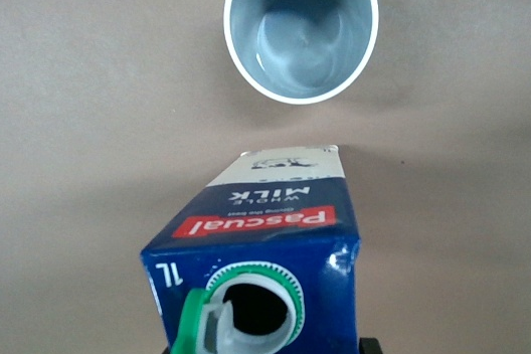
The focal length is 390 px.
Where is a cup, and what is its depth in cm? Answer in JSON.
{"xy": [302, 35], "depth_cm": 28.5}
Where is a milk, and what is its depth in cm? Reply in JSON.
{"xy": [269, 245], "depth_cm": 12.2}
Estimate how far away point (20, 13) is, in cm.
29.4
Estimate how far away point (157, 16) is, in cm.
29.0
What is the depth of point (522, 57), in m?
0.288
